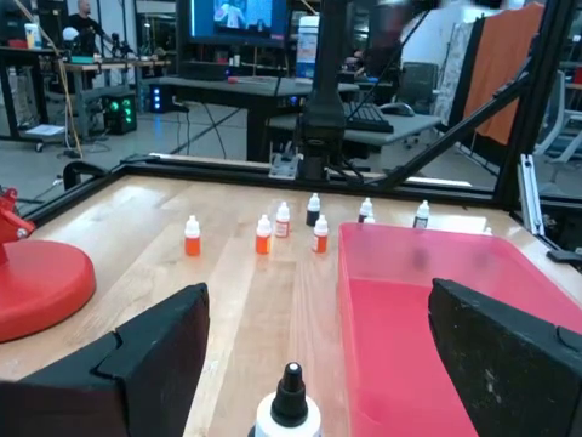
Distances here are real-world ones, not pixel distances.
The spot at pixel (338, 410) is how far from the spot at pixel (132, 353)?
26.5 cm
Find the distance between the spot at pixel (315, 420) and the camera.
16.8 cm
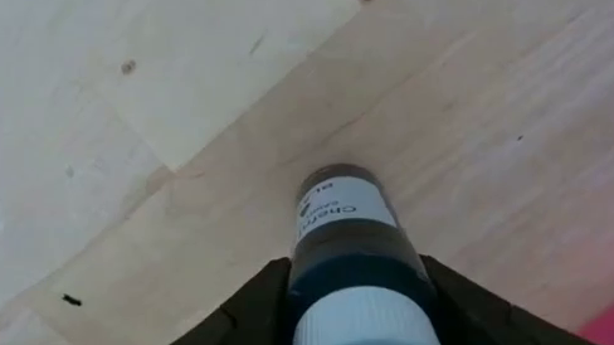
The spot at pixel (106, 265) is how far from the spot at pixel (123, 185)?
3.7 cm
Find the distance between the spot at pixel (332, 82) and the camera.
14.3 cm
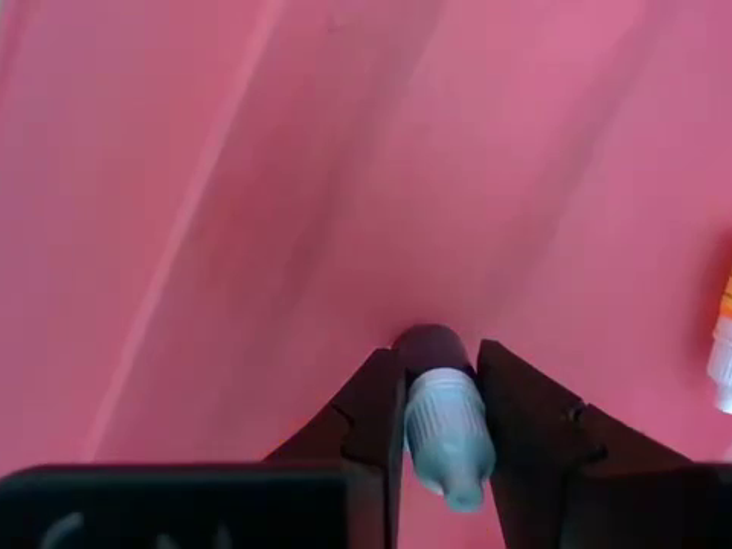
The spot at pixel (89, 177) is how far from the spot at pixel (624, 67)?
10.3 cm
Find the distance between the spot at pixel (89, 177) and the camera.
8.9 cm
